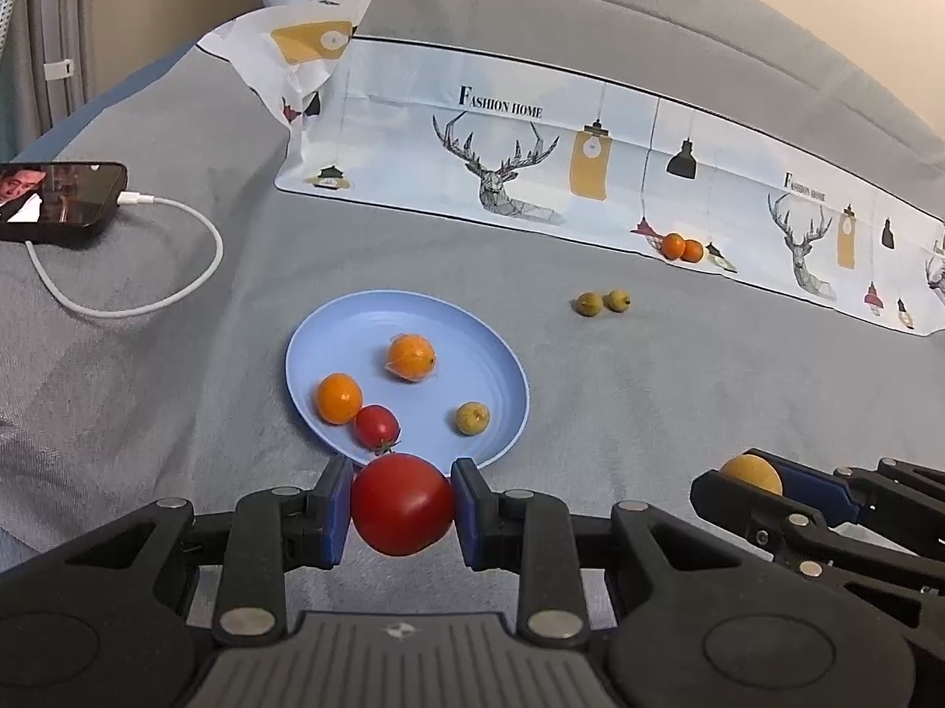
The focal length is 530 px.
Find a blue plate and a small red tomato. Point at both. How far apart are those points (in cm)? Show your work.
Blue plate: at (491, 366), depth: about 45.1 cm
Small red tomato: at (378, 426), depth: about 36.7 cm
Gap across the image: about 10.1 cm
Depth gap = 45.1 - 36.7 = 8.4 cm
Distance = sqrt(gap across the image^2 + depth gap^2) = sqrt(10.1^2 + 8.4^2) = 13.1 cm
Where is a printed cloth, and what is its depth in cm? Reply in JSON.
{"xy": [561, 155], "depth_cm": 73.3}
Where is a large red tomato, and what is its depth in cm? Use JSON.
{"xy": [403, 511], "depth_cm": 13.1}
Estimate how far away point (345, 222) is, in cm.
59.6
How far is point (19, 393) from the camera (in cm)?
18.6
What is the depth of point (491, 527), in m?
0.103
